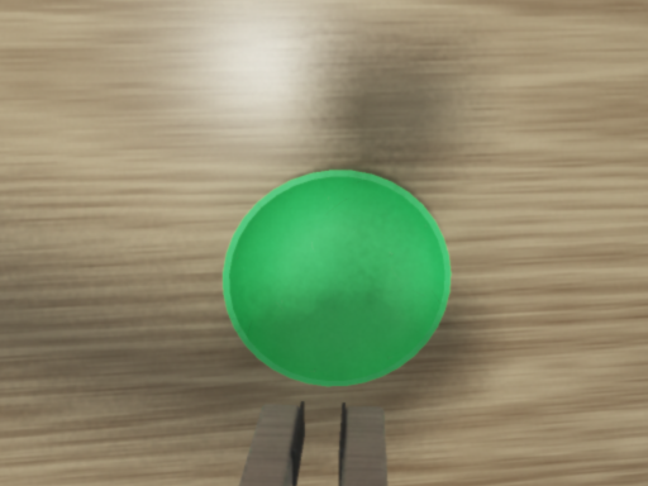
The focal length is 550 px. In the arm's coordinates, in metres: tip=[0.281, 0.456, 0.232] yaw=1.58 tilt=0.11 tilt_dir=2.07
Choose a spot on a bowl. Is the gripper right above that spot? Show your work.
Bowl: pixel (337, 277)
Spot straight below the gripper: (317, 258)
Offset right in the picture: about 0.011 m
Offset up in the picture: about -0.010 m
Picture right, in the arm's axes = (cos(yaw), sin(yaw)) = (cos(1.58), sin(1.58)) = (-0.009, 1.000)
Picture up, in the arm's axes = (-sin(yaw), cos(yaw)) = (-1.000, -0.009)
Move = offset right * picture right + offset up * picture up = 0.011 * (-0.009, 1.000) + (-0.010) * (-1.000, -0.009) = (0.010, 0.011) m
Goal = tip + move = (0.281, 0.456) + (0.010, 0.011) = (0.291, 0.467) m
Length of the move = sqrt(0.010^2 + 0.011^2) = 0.015 m
Lined up (within 0.02 m)? 0.015 < 0.02, so yes
